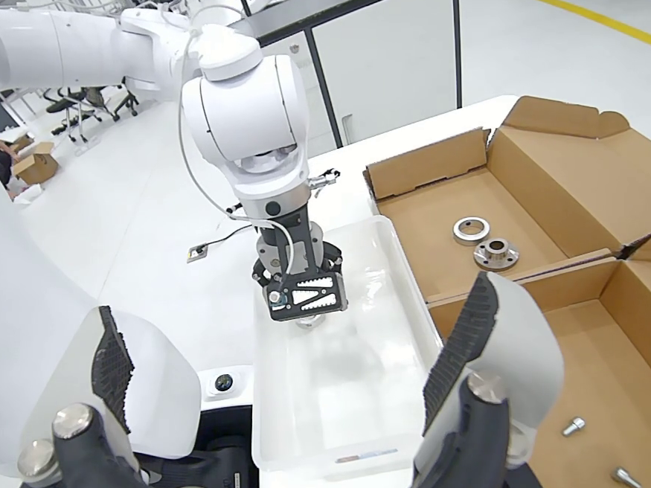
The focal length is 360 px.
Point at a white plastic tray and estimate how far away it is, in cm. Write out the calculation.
Pixel: (338, 390)
Edges: (345, 478), (349, 225)
Size in the image = √((349 − 345)² + (478 − 225)²) = 253 px
Actual size ≈ 31.5 cm
Depth = focal length × actual size / size in the image = 360 × 31.5 / 253 = 44.8 cm
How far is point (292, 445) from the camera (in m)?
0.419
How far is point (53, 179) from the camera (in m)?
4.040
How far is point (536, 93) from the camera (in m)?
1.977
